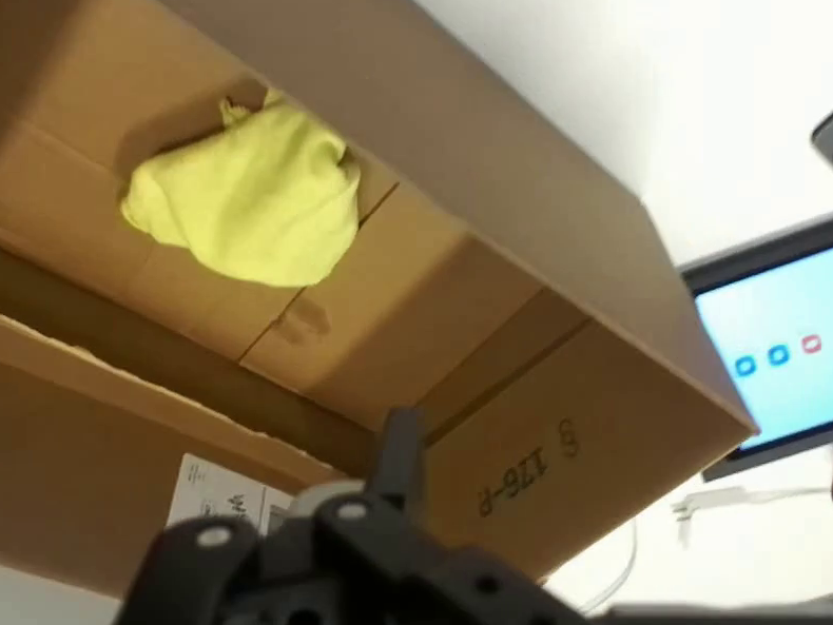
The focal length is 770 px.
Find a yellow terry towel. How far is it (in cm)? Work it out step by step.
Pixel: (243, 198)
Opposite edges: (183, 146), (348, 245)
Span in pixels = sqrt((348 - 183)^2 + (245 - 146)^2) = 192 px
Actual span ≈ 13.6 cm
Distance from the camera = focal length * actual span / span in pixels = 770 * 13.6 / 192 = 54.5 cm
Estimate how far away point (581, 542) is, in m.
0.524
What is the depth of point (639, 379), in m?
0.552
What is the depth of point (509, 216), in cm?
37.5
